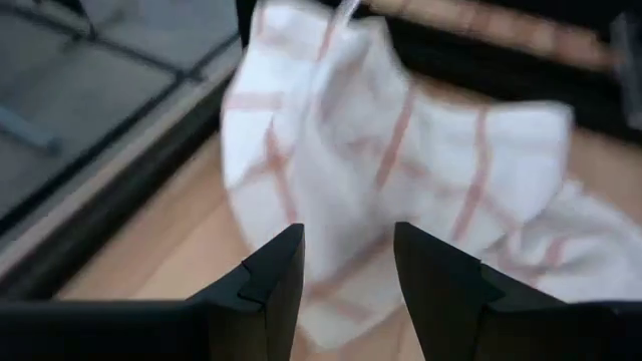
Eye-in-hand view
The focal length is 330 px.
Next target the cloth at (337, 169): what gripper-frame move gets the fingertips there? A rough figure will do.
left: 4mm; up: 12mm; forward: 42mm
